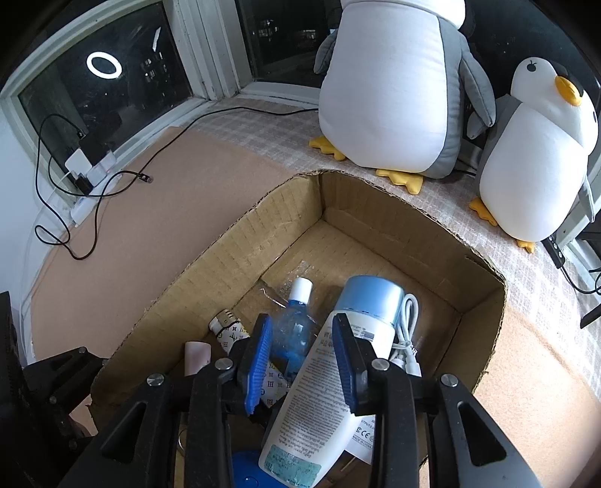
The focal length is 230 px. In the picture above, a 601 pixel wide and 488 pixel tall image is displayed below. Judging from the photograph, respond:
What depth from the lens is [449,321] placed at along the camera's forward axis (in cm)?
15.2

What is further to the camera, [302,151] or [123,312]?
[302,151]

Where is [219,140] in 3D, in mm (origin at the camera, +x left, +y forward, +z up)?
(132, 321, 193)

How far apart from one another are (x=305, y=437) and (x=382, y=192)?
15.7 centimetres

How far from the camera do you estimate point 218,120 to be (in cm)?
37.2

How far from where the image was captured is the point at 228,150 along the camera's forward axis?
30.2cm

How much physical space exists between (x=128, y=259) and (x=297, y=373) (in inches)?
9.34

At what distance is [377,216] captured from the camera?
166 millimetres

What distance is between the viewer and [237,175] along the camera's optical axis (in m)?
0.27

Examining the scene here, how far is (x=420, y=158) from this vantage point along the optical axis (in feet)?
0.65

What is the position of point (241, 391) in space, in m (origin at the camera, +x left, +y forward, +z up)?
(0.020, 0.068, -0.044)

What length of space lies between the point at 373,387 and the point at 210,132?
0.43 meters

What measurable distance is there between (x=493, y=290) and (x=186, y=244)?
0.893 ft

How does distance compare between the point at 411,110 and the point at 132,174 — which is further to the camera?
the point at 132,174

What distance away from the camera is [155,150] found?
1.151 ft

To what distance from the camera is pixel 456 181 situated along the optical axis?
0.774ft

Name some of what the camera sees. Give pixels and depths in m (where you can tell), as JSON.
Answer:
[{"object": "power strip", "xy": [82, 210]}, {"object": "small clear blue bottle", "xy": [297, 327]}, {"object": "white cable", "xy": [407, 330]}, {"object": "lotion bottle", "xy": [326, 394], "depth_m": 0.109}]

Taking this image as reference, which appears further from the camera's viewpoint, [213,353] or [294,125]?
[294,125]
